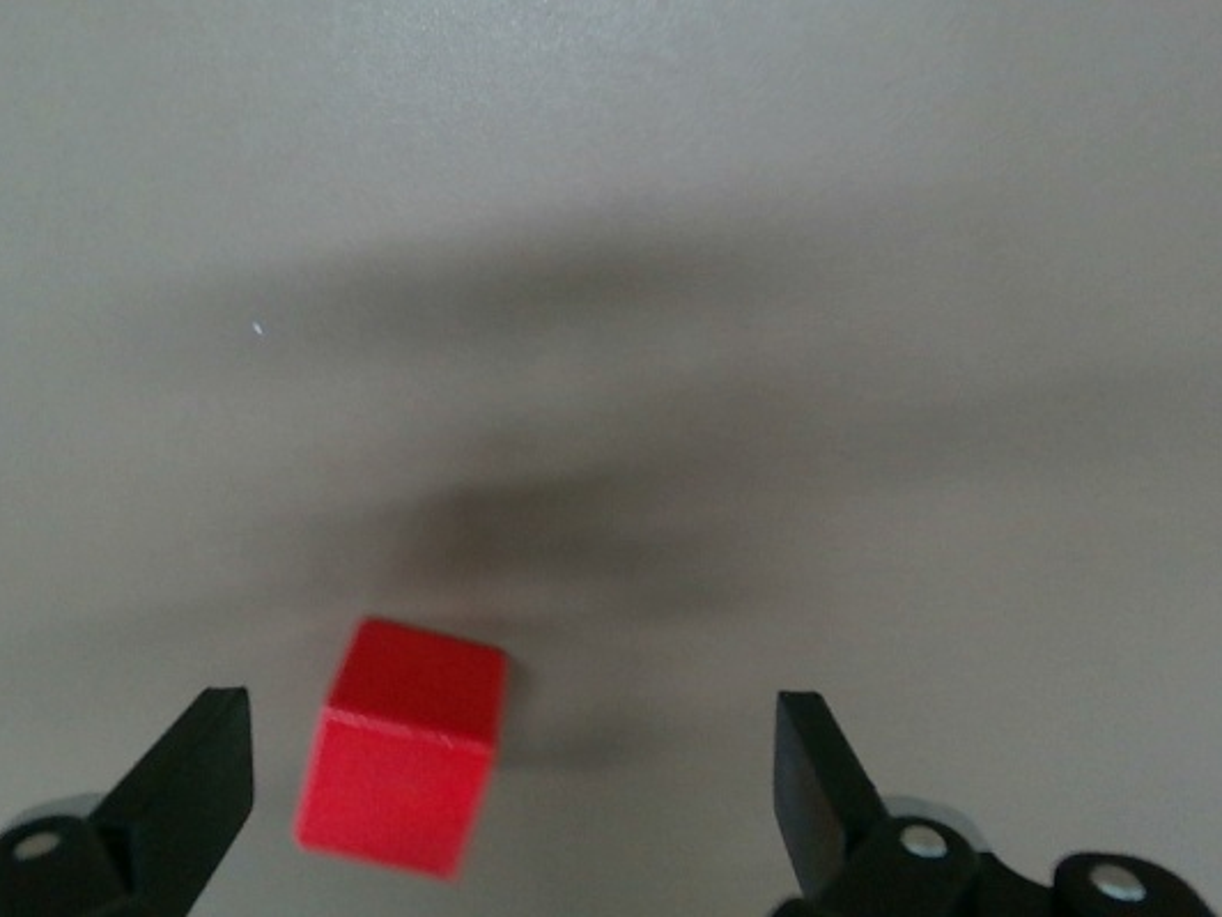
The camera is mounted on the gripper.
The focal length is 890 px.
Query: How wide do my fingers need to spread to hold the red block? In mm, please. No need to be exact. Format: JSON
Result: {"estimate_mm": 47}
